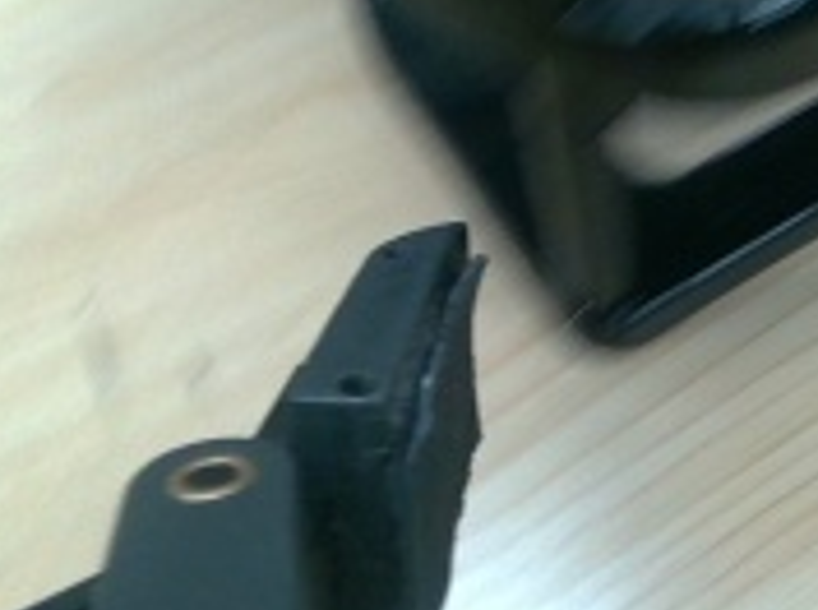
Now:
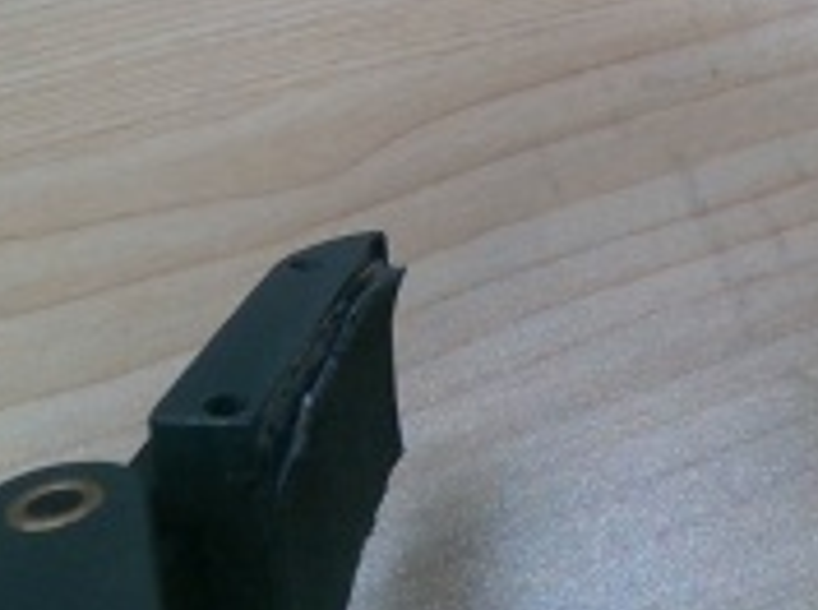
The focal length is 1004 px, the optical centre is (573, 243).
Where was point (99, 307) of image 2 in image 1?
out of view
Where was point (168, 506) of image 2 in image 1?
on the gripper
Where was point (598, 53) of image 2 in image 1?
hidden
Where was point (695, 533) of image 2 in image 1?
out of view
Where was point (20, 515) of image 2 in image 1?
on the gripper
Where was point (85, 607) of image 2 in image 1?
on the gripper
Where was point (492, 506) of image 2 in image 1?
out of view
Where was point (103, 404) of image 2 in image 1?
out of view
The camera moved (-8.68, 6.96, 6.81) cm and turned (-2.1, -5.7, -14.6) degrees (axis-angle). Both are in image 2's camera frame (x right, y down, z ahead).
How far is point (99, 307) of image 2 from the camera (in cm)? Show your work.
In image 1: out of view, so can't triangulate
Estimated depth ~ 13.5 cm
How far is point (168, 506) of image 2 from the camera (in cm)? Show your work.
In image 1: it moves with the camera, so can't triangulate
Estimated depth ~ 6.8 cm
